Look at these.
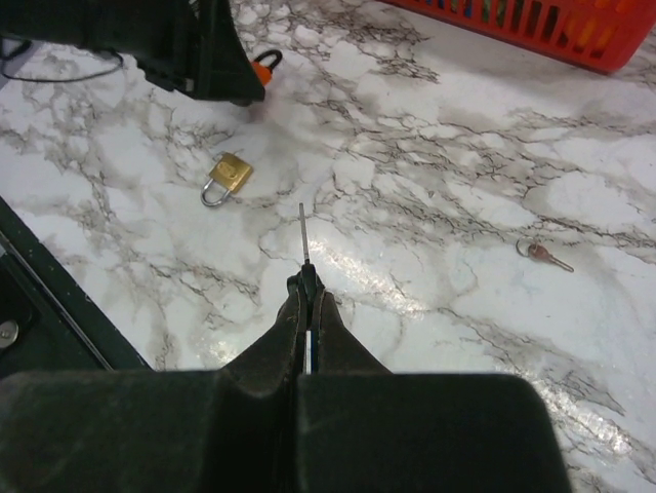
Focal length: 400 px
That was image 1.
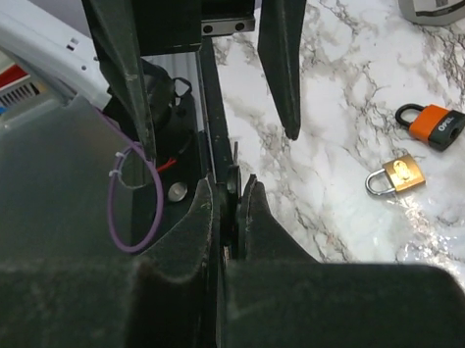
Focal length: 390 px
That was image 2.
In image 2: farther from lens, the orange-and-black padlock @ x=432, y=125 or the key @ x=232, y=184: The orange-and-black padlock.
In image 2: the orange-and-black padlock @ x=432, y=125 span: 7 cm.
